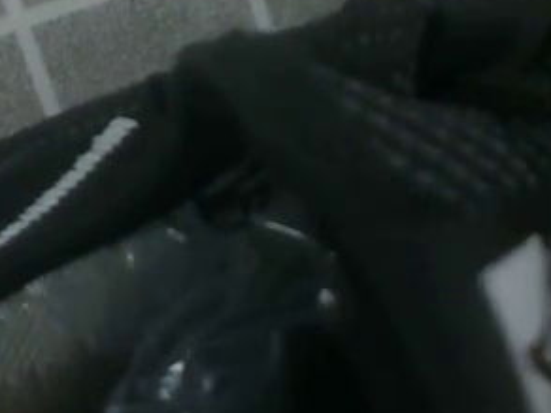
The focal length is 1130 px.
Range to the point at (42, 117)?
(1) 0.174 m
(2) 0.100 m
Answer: 1
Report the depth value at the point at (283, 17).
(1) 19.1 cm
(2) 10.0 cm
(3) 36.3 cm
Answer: 1
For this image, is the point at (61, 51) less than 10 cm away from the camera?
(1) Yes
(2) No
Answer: 2
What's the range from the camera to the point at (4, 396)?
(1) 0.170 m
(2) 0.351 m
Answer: 1
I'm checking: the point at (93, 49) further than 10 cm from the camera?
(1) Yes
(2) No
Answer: 1
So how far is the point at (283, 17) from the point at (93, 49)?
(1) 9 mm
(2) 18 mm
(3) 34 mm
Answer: 3
